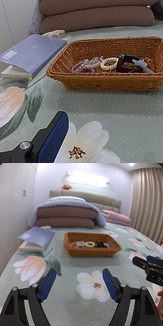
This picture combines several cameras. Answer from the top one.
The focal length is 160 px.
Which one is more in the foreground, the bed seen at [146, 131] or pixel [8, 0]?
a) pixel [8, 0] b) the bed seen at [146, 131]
b)
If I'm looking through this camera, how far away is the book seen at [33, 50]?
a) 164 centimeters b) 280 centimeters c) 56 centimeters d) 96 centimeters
c)
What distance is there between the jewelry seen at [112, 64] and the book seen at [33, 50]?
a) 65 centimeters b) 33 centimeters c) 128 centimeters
b)
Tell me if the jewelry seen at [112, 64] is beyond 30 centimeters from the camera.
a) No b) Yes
b)
